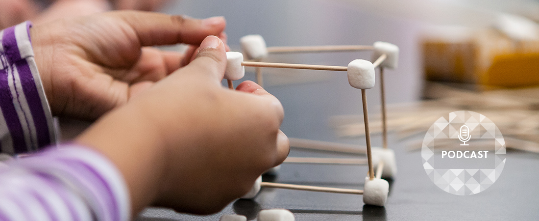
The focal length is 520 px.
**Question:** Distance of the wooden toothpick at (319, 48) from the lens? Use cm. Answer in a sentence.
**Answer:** I'd estimate 25.9 cm.

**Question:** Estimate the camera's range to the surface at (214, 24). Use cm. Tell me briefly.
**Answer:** Roughly 27.2 cm.

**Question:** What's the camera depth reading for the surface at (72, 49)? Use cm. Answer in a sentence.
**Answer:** That's 26.8 cm.

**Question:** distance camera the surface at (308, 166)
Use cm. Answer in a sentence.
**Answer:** The camera is 28.9 cm from the surface at (308, 166).

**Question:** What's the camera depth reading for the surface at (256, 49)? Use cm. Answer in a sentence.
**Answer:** I'd say 26.1 cm.

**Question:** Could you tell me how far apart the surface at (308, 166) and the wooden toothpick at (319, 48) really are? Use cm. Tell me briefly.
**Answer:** roughly 6.8 cm

